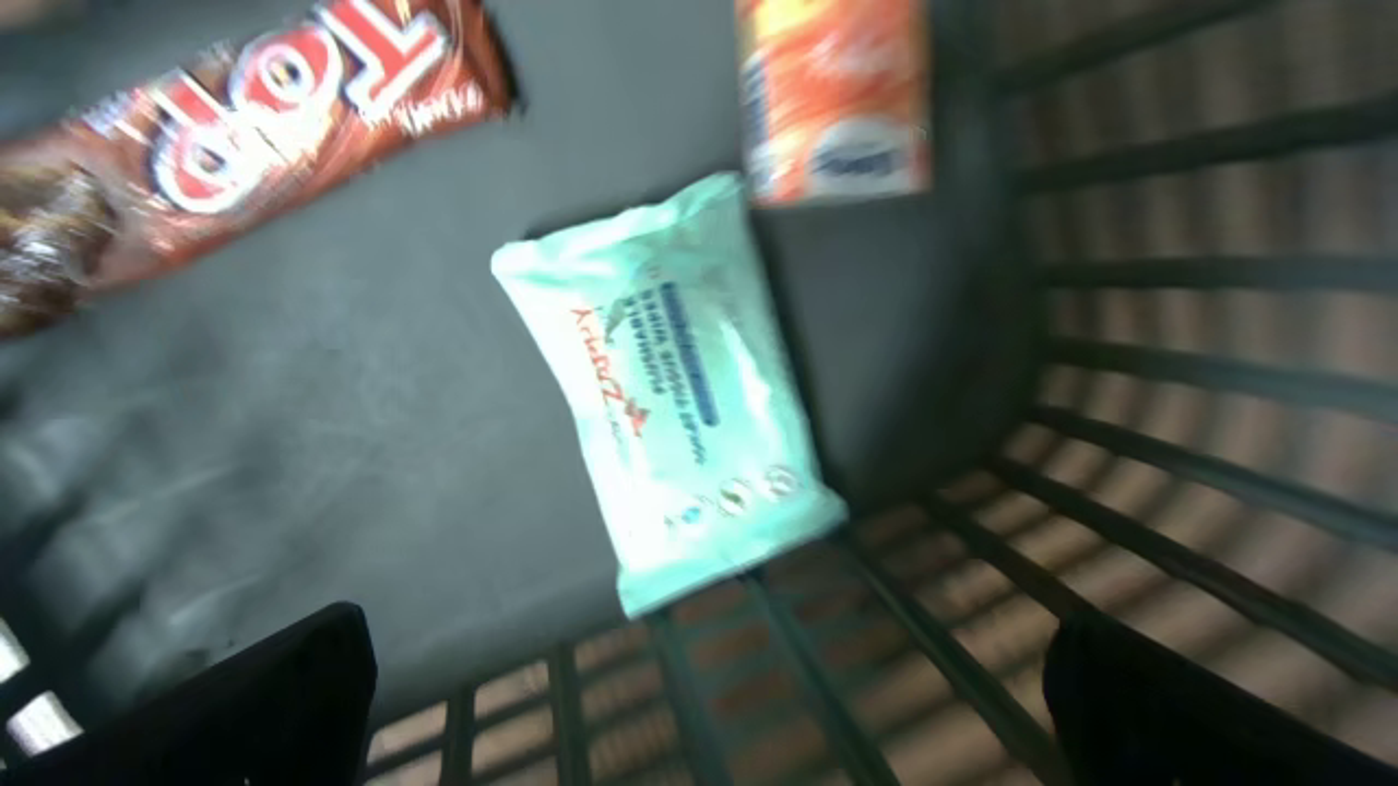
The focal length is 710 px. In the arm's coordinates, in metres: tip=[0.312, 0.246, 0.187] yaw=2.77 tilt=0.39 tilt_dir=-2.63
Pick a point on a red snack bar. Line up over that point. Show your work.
Red snack bar: at (210, 149)
Going straight down, the gripper lands at: (591, 430)
Offset right in the image: about -0.105 m
Offset up in the image: about 0.084 m
Image right, in the arm's axes = (cos(yaw), sin(yaw)) = (cos(2.77), sin(2.77)) = (-0.932, 0.363)
Image up, in the arm's axes = (-sin(yaw), cos(yaw)) = (-0.363, -0.932)
Move = offset right * image right + offset up * image up = -0.105 * (-0.932, 0.363) + 0.084 * (-0.363, -0.932) = (0.067, -0.116) m
Target = tip + move = (0.312, 0.246) + (0.067, -0.116) = (0.379, 0.130) m
Distance to move = sqrt(0.067^2 + (-0.116)^2) = 0.134 m
Lined up before the move (within 0.02 m)? 0.134 >= 0.02, so no
